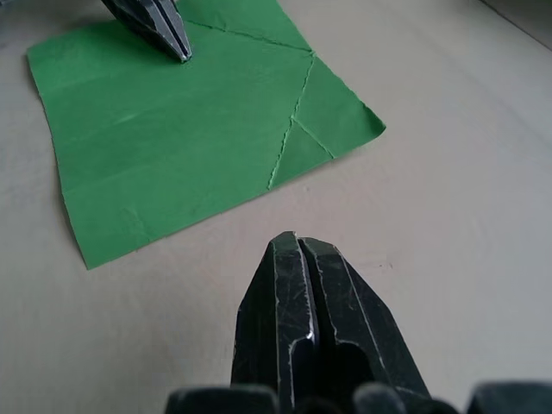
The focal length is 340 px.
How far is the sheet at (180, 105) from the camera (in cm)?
17.9
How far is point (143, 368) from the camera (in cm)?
11.3
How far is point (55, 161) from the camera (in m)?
0.158
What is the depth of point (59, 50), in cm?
18.9
